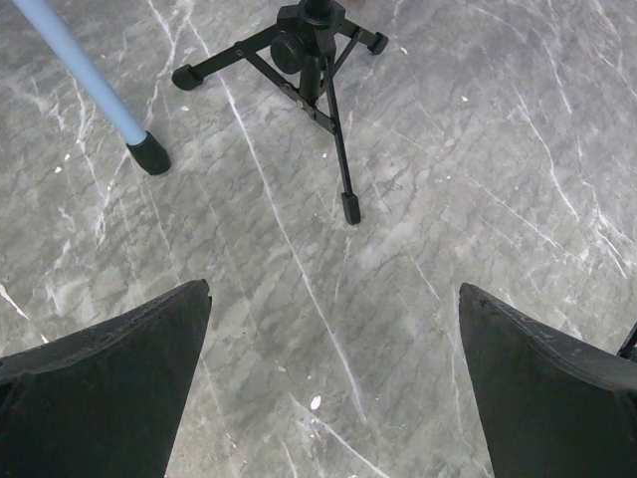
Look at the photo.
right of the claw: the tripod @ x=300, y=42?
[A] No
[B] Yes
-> [A]
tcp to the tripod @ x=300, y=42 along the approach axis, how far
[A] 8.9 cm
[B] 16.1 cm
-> [B]
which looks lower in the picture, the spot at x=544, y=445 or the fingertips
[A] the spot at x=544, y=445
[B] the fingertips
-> [A]
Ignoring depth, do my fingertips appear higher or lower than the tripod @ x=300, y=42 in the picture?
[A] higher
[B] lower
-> [B]
